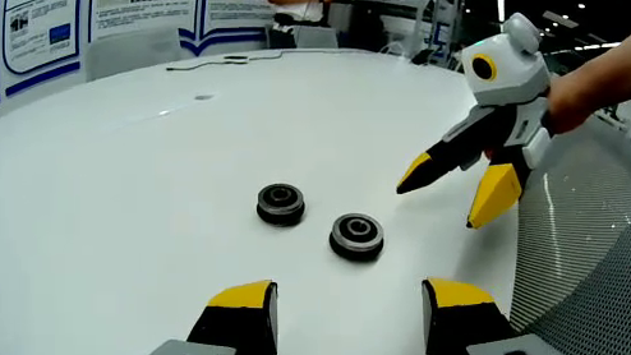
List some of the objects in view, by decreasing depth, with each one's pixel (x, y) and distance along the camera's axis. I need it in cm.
grey mesh chair: [305, 37], 163.2 cm
black round bearing: [279, 204], 22.5 cm
black round bearing: [483, 69], 21.3 cm
black round bearing: [354, 236], 20.3 cm

